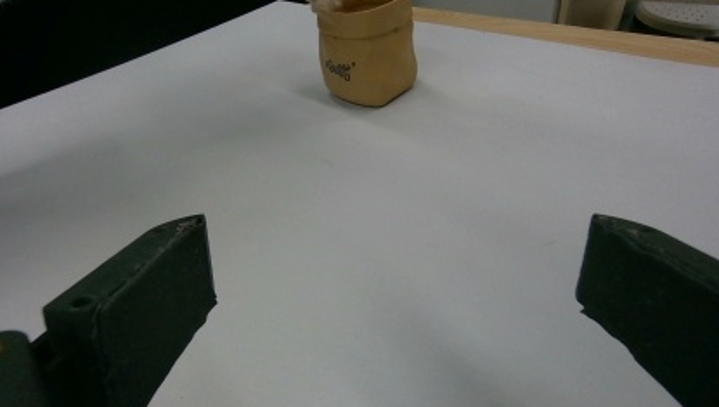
The distance from the camera to the pouch at x=366, y=54 minus the distance to the surface at x=454, y=271 comes out to four inches.
Measured in 3D, the distance from the surface at x=45, y=71 to the pouch at x=366, y=54 is twenty-three inches.
The distance from the camera to the surface at x=676, y=25 minus the distance to the surface at x=264, y=250 comes out to forty-seven inches.
Looking through the camera, the surface at x=680, y=63 is about eleven inches away.
The estimated depth of the surface at x=394, y=115 from the camera is twelve inches.
